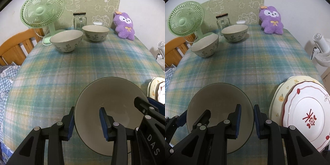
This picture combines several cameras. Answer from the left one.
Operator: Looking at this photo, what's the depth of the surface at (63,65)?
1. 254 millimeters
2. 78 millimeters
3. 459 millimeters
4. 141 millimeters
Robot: 1
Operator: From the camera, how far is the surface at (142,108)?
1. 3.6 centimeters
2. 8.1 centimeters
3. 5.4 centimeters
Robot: 2
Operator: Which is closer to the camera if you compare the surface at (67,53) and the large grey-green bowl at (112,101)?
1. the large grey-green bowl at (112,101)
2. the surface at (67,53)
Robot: 1
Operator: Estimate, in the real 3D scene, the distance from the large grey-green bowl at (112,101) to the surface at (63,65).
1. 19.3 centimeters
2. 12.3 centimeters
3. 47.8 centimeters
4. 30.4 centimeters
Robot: 1
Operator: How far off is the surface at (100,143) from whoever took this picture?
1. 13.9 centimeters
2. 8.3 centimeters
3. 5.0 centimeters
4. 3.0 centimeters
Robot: 2
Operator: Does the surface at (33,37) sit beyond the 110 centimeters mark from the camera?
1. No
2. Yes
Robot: 1
